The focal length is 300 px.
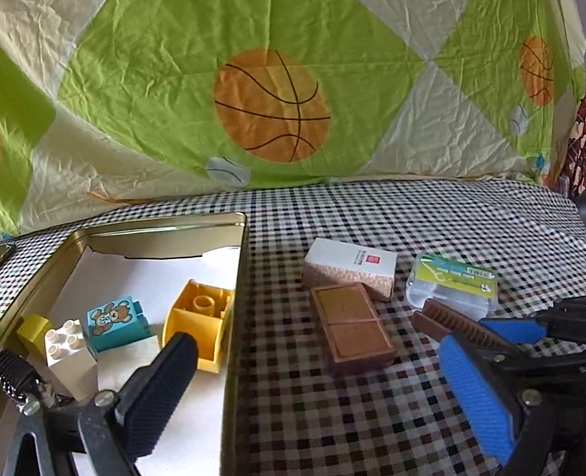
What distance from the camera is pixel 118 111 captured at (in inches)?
12.57

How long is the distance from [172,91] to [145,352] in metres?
0.31

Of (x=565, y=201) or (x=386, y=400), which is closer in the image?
(x=386, y=400)

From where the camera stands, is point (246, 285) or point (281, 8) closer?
point (246, 285)

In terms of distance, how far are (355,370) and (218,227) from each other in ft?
0.56

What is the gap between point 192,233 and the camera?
27.3 centimetres

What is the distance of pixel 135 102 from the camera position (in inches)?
12.52

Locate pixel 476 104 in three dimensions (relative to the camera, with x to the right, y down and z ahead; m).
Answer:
(0.310, -0.238, 0.406)

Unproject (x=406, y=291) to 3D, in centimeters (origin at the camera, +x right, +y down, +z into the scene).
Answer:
(8.9, 4.2, 22.0)

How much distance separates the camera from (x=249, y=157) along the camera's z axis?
392 mm

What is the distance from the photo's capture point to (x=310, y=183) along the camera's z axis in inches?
17.55

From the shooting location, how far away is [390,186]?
0.46 meters

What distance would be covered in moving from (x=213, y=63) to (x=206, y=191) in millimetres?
189

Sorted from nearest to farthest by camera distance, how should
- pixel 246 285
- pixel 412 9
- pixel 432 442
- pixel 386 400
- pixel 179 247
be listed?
pixel 432 442, pixel 386 400, pixel 246 285, pixel 179 247, pixel 412 9

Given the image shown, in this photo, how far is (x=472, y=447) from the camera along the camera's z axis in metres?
0.11

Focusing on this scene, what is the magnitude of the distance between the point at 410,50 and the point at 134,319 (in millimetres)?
463

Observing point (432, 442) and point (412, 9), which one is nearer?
point (432, 442)

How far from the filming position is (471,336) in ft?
0.58

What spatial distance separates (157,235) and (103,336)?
0.14 metres

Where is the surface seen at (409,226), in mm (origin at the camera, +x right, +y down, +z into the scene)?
(140, -14, 341)

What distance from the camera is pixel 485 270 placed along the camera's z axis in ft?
0.72

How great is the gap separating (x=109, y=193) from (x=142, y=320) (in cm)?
30.0

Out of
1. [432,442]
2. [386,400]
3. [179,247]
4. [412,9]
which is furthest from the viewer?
[412,9]
